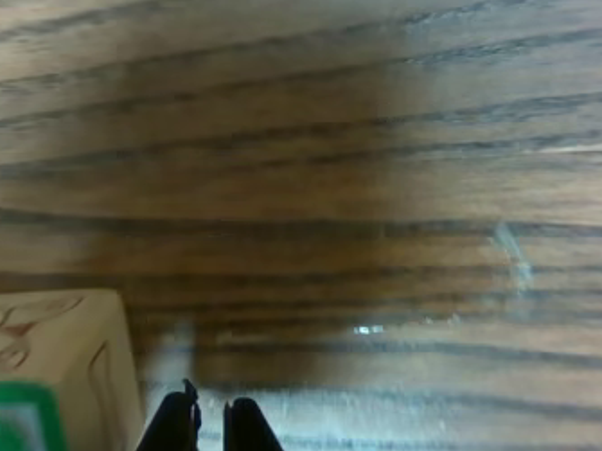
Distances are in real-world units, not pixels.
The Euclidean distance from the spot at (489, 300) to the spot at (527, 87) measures 35 millimeters.
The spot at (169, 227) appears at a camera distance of 99 millimeters.
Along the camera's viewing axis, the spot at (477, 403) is 107 millimeters out.
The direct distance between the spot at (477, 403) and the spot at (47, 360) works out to 73 millimeters.
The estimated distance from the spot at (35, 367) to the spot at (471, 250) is 70 millimeters.
